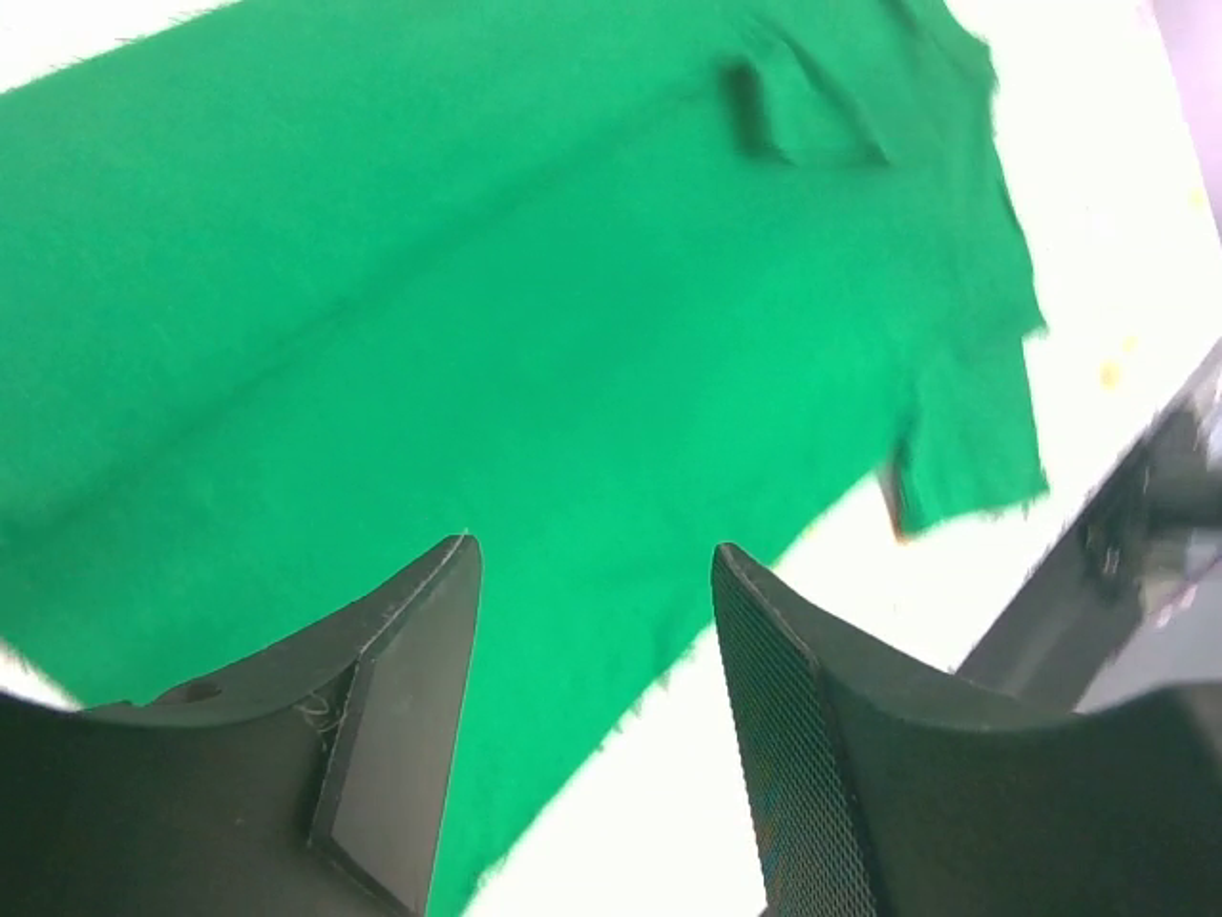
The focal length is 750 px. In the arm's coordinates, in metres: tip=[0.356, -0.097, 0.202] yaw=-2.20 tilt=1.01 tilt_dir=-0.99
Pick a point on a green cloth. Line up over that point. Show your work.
Green cloth: at (583, 285)
Going straight down, the gripper lands at: (373, 522)
Error right in the image ≈ 0.096 m
Error up in the image ≈ 0.112 m
Image right, in the arm's axes = (cos(yaw), sin(yaw)) = (cos(-2.20), sin(-2.20)) = (-0.589, -0.808)
Image up, in the arm's axes = (-sin(yaw), cos(yaw)) = (0.808, -0.589)
Move = error right * image right + error up * image up = 0.096 * (-0.589, -0.808) + 0.112 * (0.808, -0.589) = (0.034, -0.144) m
New position = tip + move = (0.356, -0.097) + (0.034, -0.144) = (0.390, -0.241) m
Length of the move = sqrt(0.034^2 + (-0.144)^2) = 0.148 m
Already lined up (within 0.02 m)? 0.148 >= 0.02, so no
